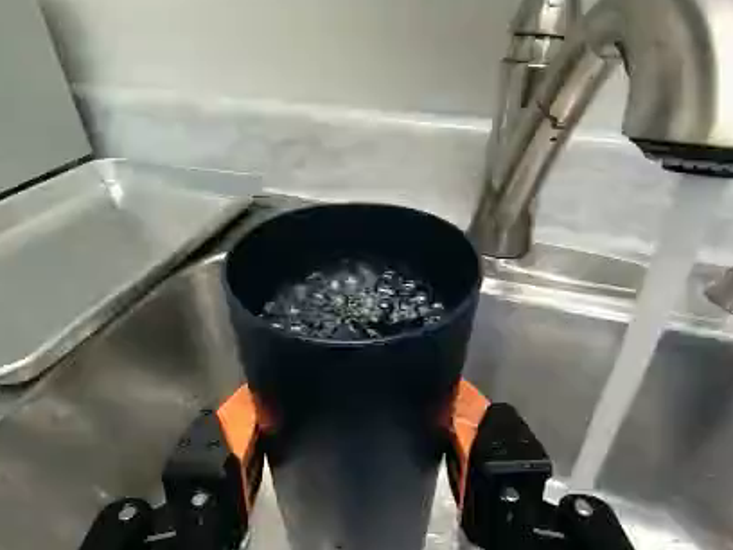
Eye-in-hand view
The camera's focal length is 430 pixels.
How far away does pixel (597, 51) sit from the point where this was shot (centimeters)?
20.1 cm
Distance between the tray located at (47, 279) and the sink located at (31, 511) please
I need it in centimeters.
18.3 cm
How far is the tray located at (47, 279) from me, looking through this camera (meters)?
0.351 m
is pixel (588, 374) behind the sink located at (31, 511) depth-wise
yep
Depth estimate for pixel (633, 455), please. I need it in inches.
14.4 in
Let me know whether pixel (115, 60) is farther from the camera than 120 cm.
nope
